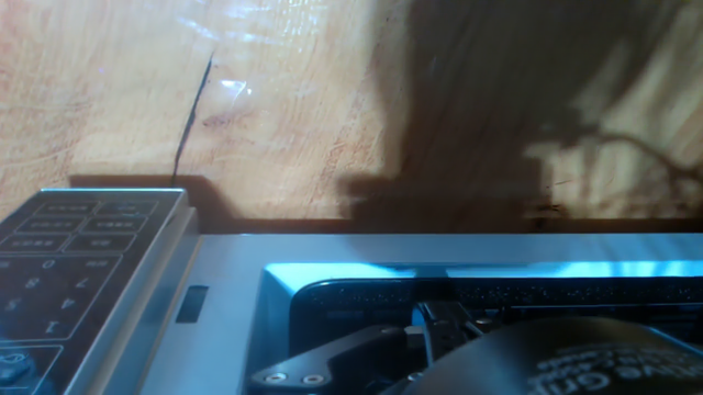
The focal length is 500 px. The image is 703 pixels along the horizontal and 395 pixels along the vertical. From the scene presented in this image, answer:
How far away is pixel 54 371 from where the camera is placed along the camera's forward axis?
0.154 metres

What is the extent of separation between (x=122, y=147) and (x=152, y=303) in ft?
0.405

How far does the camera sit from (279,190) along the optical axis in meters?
0.312

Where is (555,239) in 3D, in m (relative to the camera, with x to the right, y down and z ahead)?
(0.119, 0.024, 0.301)

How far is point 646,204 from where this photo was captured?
339mm

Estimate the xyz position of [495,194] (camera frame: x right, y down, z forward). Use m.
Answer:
(0.090, -0.003, 0.326)

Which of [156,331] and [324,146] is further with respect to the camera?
[324,146]

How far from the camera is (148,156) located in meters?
0.295

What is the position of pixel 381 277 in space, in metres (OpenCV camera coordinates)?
(0.013, 0.043, 0.275)

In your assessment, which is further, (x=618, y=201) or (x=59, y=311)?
(x=618, y=201)

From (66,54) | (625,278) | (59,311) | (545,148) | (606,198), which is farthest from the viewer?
(606,198)

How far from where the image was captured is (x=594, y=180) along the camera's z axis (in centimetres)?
32.7

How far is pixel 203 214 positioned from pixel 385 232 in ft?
0.386

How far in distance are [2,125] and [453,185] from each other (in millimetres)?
267

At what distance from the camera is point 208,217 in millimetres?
316

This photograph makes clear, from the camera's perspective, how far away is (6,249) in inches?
8.42

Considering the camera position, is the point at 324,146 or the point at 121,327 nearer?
the point at 121,327

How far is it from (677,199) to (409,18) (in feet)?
0.733

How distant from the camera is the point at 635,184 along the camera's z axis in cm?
33.1

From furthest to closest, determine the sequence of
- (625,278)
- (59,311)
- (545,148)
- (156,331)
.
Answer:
(545,148)
(625,278)
(156,331)
(59,311)

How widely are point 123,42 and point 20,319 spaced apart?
156mm

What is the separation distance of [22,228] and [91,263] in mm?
53

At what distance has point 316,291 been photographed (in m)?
0.274
